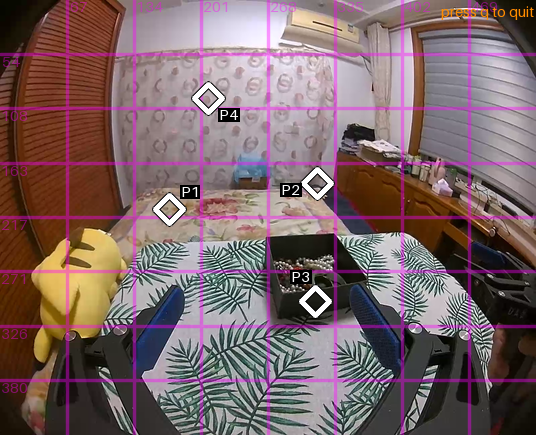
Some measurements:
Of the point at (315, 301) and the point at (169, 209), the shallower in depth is the point at (315, 301).
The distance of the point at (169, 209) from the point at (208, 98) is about 1.3 metres.
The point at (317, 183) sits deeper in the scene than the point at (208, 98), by 0.6 metres.
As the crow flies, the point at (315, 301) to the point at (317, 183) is 2.2 metres.
